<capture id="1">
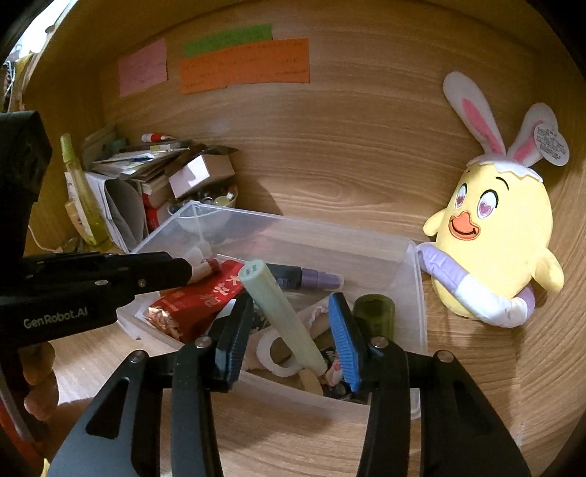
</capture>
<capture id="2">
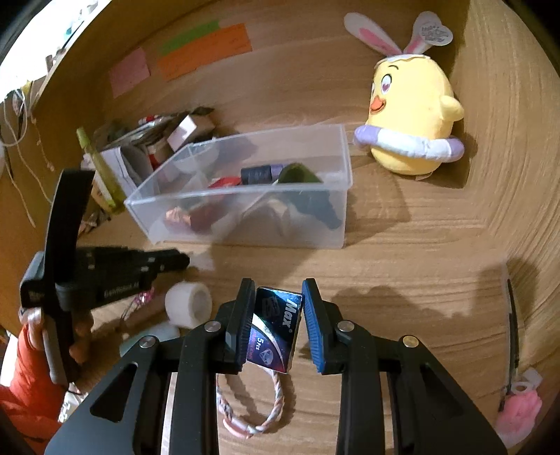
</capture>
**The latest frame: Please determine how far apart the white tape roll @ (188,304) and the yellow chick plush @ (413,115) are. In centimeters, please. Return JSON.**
{"answer_cm": 29.2}

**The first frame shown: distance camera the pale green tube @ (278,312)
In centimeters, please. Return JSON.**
{"answer_cm": 11.7}

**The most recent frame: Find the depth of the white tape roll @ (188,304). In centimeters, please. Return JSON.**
{"answer_cm": 14.8}

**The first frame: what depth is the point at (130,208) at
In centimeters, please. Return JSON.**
{"answer_cm": 27.0}

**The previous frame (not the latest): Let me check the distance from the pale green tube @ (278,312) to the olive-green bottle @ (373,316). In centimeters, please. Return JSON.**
{"answer_cm": 10.3}

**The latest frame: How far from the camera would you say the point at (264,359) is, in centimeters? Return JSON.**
{"answer_cm": 9.8}

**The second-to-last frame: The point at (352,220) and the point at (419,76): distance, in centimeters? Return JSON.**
{"answer_cm": 22.8}

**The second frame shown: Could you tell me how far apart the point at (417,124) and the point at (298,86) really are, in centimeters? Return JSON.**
{"answer_cm": 22.8}

